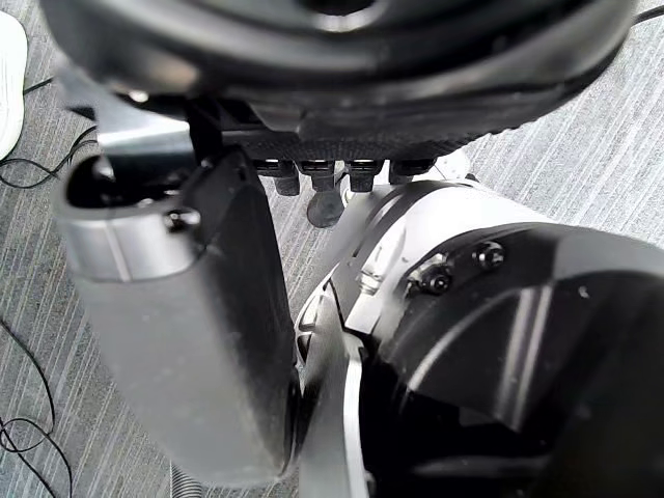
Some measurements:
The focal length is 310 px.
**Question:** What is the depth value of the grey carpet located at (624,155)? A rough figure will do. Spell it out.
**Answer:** fifty-six centimetres

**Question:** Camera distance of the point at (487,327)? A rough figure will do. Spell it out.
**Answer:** seven centimetres

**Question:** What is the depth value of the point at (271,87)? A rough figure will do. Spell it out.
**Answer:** five centimetres

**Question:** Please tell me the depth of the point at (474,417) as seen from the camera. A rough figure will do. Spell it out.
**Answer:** seven centimetres

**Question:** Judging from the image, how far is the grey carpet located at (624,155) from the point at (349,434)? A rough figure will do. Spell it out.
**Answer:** seventy-five centimetres

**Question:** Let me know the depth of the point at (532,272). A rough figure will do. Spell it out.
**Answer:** seven centimetres

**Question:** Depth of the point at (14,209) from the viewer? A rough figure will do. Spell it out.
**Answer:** sixty-four centimetres

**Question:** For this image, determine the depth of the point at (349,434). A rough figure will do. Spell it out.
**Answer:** seven centimetres

